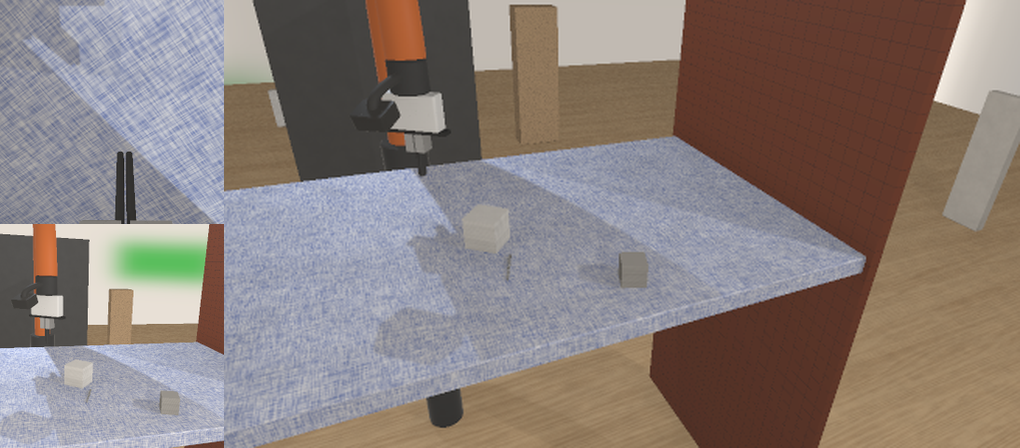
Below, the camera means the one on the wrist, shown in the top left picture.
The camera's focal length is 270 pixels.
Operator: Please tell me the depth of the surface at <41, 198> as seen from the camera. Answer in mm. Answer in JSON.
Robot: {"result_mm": 242}
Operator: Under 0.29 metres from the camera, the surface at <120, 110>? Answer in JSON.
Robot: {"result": true}
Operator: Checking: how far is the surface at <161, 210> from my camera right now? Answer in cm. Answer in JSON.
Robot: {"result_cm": 24.2}
